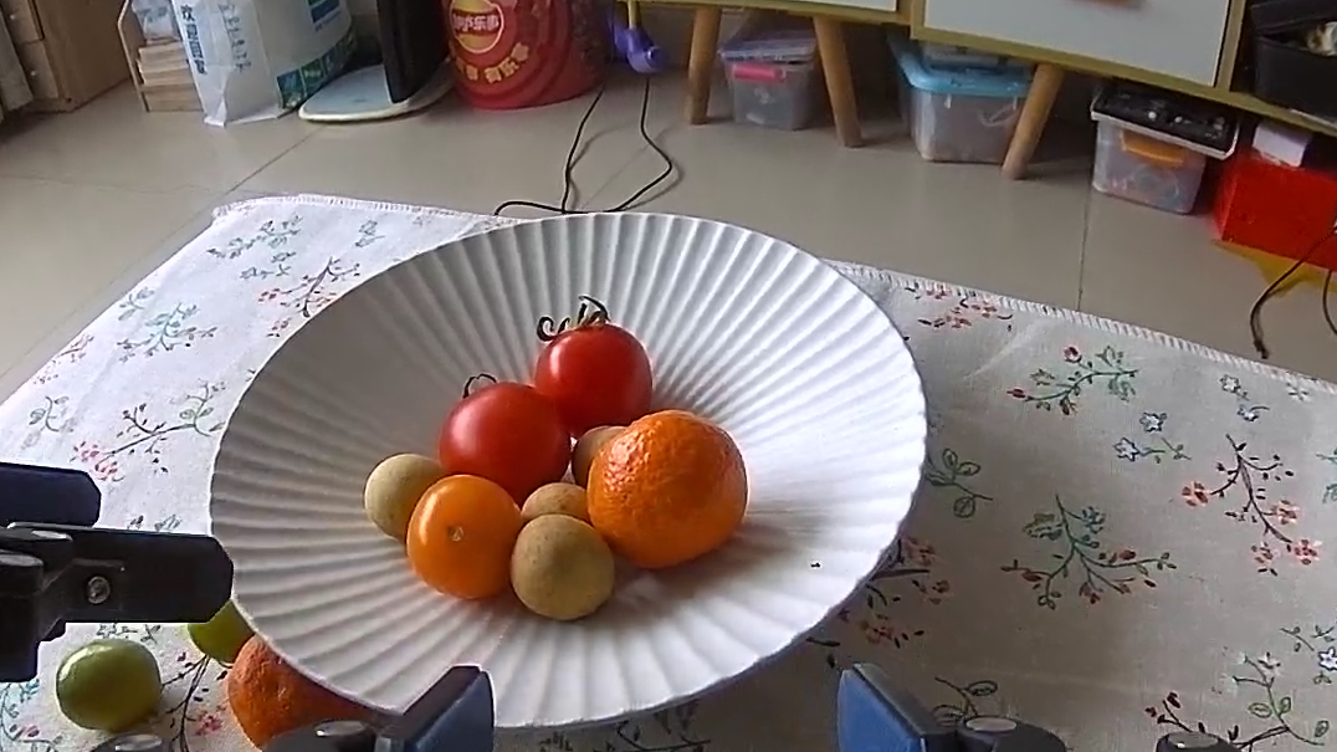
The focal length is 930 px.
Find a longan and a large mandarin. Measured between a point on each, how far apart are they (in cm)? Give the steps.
Longan: at (561, 564), depth: about 22.0 cm
Large mandarin: at (665, 487), depth: about 22.2 cm
Gap across the image: about 3.1 cm
Depth gap = 22.2 - 22.0 = 0.2 cm
Straight-line distance = sqrt(gap across the image^2 + depth gap^2) = sqrt(3.1^2 + 0.2^2) = 3.1 cm
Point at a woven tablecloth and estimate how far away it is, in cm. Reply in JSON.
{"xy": [1230, 521], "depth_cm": 26.2}
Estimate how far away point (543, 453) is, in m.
0.26
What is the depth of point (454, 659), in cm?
21.4
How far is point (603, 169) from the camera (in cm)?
113.9
